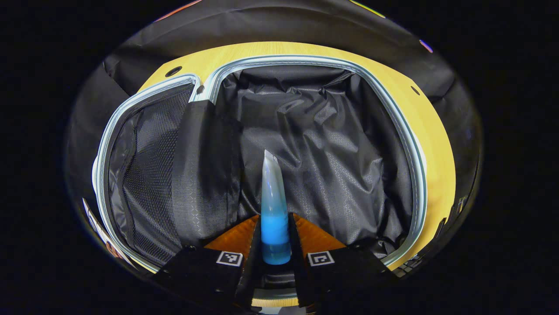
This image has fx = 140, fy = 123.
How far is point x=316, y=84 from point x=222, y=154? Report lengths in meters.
0.180 meters
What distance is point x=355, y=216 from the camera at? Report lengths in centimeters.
14.5 centimeters
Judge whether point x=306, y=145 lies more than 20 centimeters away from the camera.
nope
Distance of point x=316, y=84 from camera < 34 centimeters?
yep
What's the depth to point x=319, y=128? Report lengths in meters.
0.176 meters
